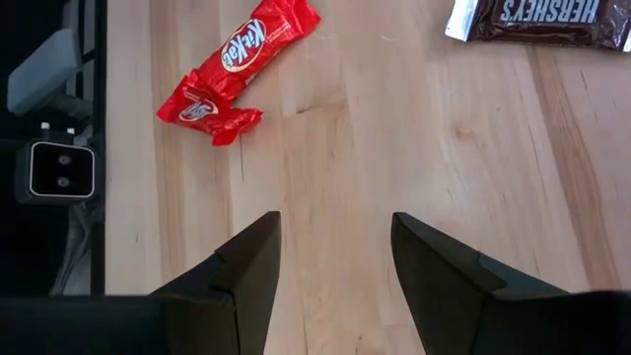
How far laterally do the gripper fingers have to travel to be aligned with the dark brown candy bar at pixel x=557, y=23? right 3.6 inches
Determine the axial distance between the fingertips and the dark brown candy bar at pixel x=557, y=23. about 2.0 inches
